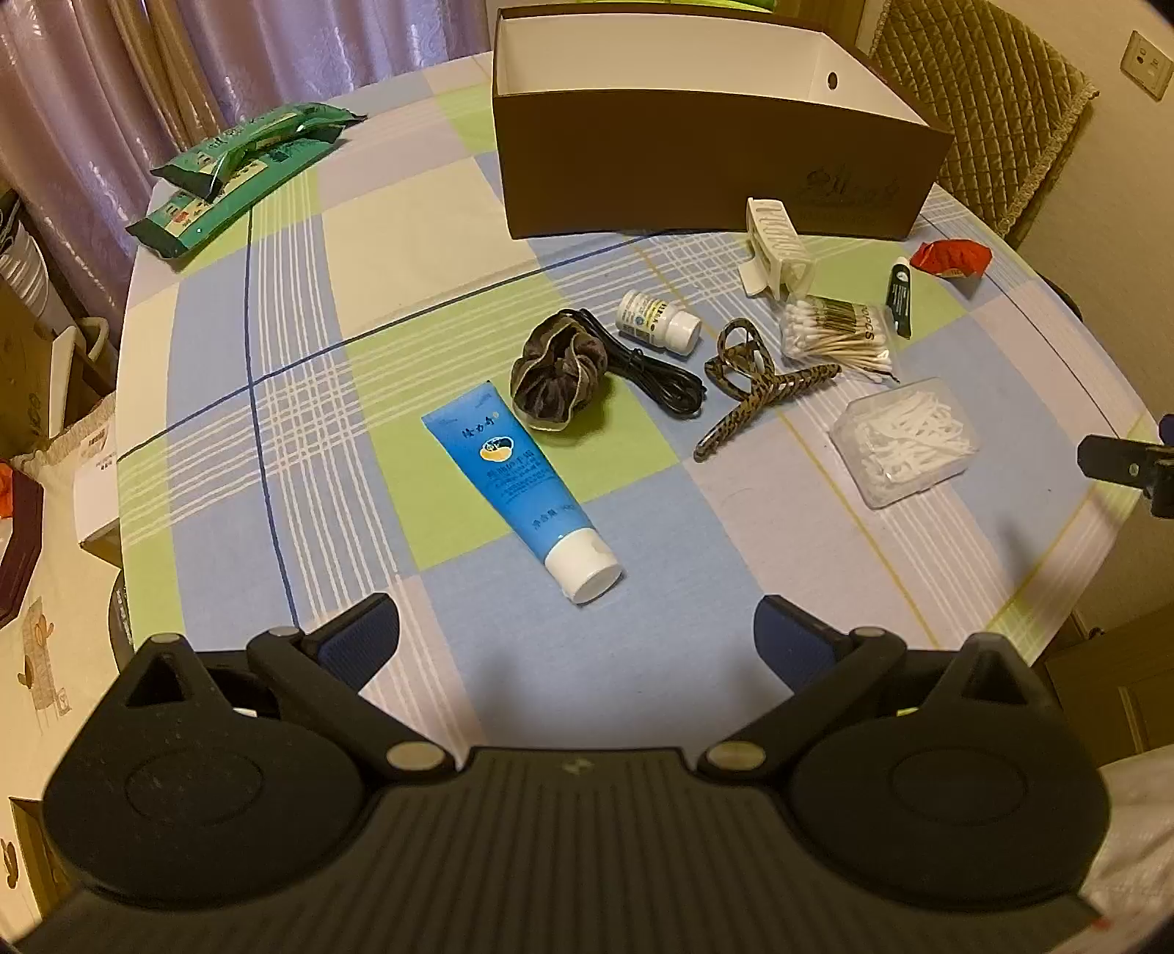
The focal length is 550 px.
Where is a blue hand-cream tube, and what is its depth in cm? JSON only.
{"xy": [495, 452], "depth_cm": 27.5}
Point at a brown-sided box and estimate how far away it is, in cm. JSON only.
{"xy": [642, 117], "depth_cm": 28.4}
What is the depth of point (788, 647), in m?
0.114
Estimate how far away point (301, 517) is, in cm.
27.0
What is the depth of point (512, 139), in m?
0.293
